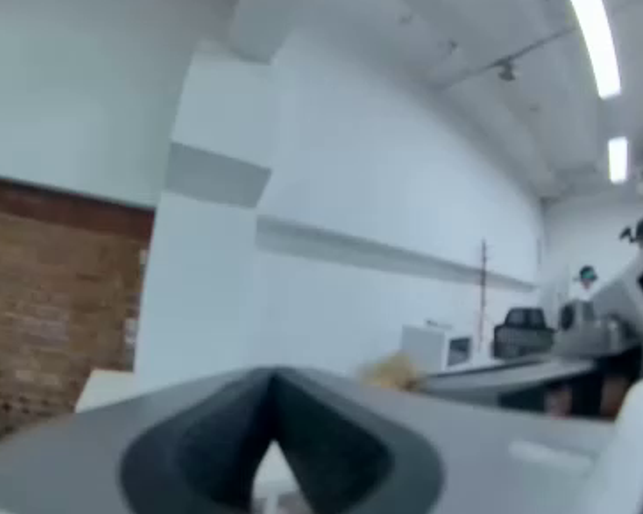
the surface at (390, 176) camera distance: 169 cm.
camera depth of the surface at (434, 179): 201 cm.
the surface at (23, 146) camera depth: 57 cm.
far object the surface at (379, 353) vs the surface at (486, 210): The surface at (486, 210).
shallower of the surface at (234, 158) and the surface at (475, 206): The surface at (234, 158).
